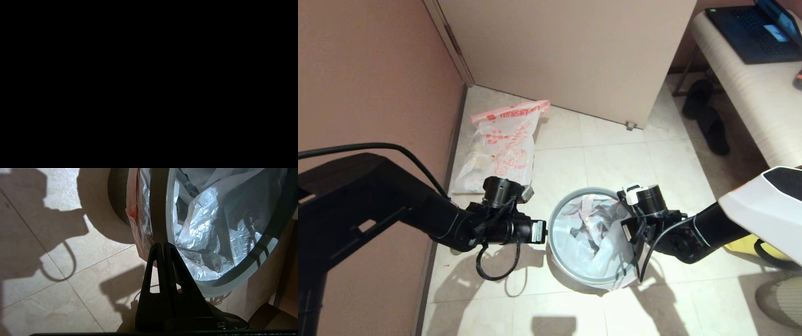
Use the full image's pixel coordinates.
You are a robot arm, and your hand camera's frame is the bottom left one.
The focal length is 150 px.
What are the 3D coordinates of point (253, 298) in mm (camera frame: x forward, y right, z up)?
(1006, 715, -301)

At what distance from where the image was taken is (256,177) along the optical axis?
22.6 centimetres

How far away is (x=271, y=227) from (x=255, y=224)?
23mm

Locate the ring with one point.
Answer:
(232, 284)

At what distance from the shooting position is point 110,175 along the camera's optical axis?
35.6 cm

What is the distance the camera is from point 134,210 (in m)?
0.15

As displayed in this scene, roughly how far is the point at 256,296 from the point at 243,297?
165 mm

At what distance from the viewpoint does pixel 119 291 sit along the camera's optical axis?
19.06 inches

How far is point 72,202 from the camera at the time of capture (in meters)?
0.34

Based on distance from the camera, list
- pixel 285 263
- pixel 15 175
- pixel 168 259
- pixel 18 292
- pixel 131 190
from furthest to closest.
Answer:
pixel 285 263 → pixel 18 292 → pixel 15 175 → pixel 131 190 → pixel 168 259

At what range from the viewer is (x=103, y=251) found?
1.362 ft

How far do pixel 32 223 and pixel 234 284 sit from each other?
0.40 metres

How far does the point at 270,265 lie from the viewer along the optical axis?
95.7cm

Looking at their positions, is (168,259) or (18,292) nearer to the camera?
(168,259)

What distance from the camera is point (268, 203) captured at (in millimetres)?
233

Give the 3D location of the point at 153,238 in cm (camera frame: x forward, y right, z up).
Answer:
(13.3, 0.4, 1.4)

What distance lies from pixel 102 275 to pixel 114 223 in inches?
6.06

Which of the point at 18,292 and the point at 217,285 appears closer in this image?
the point at 217,285
